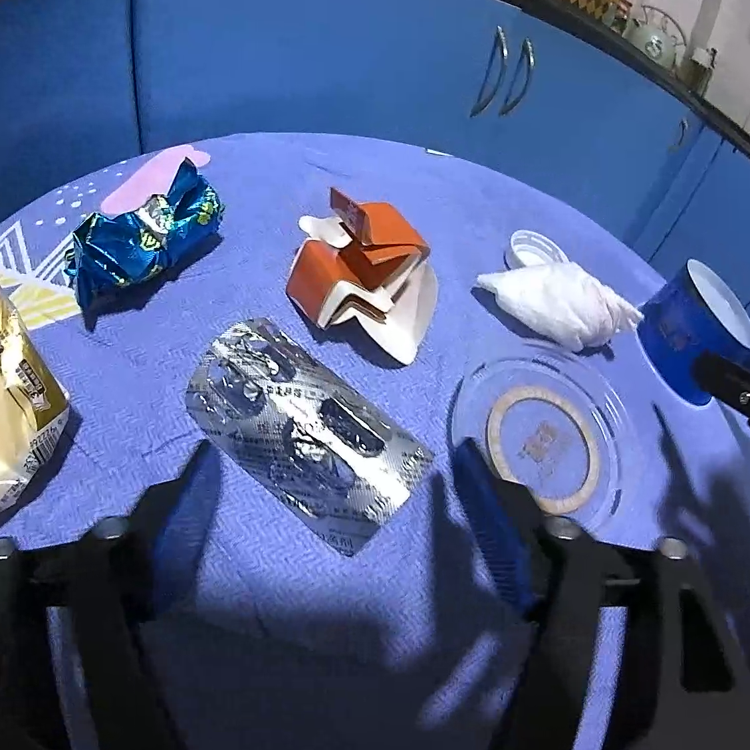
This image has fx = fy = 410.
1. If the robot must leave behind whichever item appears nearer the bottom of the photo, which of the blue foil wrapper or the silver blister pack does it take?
The blue foil wrapper
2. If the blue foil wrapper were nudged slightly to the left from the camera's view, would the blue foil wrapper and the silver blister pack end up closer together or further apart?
Further apart
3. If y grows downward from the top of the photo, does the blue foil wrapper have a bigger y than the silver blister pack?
No
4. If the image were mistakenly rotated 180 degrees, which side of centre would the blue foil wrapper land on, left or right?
Right
